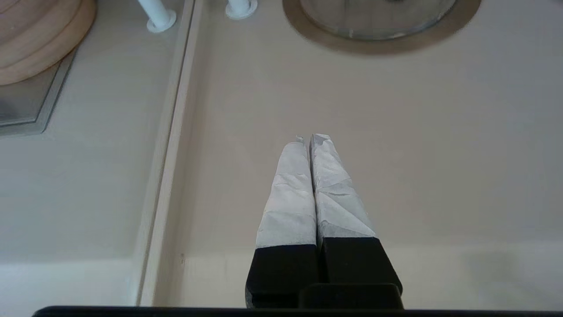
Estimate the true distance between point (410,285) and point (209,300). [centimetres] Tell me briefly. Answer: Best guess: 21.4 centimetres.
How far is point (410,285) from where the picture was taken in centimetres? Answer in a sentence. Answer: That's 28.6 centimetres.
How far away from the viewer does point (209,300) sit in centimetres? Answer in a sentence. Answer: Point (209,300) sits about 31.7 centimetres away.
